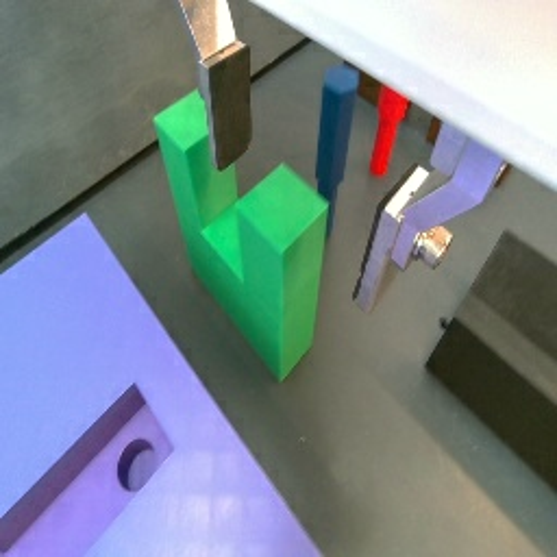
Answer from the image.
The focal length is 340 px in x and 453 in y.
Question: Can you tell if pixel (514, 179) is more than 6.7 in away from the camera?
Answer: Yep

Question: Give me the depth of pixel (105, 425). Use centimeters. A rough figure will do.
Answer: 16 cm.

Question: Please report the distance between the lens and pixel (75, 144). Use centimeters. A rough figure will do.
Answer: Roughly 29 cm from the viewpoint.

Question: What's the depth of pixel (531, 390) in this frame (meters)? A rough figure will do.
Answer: 0.17 m from the camera.

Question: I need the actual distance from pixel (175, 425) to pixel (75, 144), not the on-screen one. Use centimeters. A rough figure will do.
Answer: Roughly 23 cm.

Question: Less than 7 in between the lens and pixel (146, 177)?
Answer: Nope

